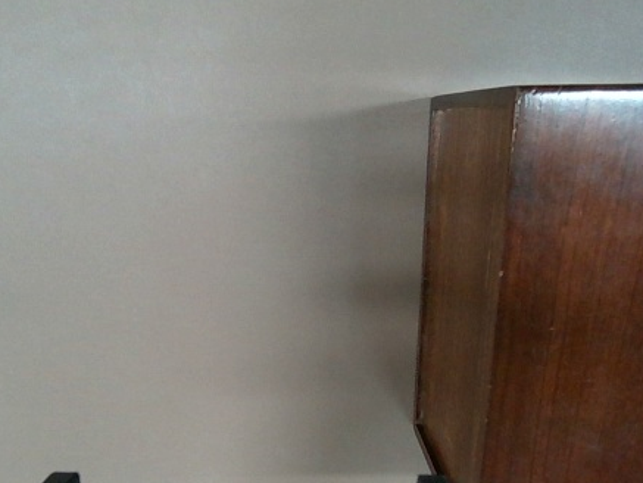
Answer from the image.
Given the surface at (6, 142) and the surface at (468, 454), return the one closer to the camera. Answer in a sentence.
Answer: Weighing the surface at (6, 142) against the surface at (468, 454) for camera distance, the nearer is the surface at (468, 454).
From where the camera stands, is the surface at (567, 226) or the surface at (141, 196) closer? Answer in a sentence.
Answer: Checking the surface at (567, 226) against the surface at (141, 196), the one with less depth is the surface at (567, 226).
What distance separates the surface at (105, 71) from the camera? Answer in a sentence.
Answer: The distance from the camera to the surface at (105, 71) is 21.1 inches.
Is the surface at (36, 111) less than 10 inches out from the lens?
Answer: No.
